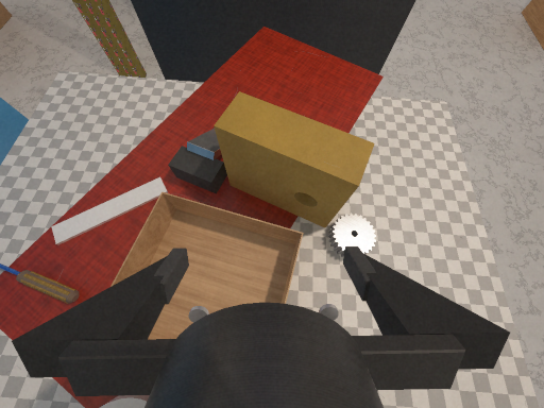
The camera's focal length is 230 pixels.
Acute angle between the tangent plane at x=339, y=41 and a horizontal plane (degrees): 90 degrees
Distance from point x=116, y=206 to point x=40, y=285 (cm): 11.4 centimetres
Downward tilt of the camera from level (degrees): 67 degrees
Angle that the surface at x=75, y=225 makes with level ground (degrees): 0 degrees
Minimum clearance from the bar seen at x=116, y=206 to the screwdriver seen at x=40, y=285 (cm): 3.6 centimetres
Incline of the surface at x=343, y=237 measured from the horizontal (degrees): 1 degree
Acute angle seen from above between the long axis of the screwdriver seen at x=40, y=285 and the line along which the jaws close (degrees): 21 degrees
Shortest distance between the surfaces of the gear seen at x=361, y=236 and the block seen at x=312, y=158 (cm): 0.6 centimetres
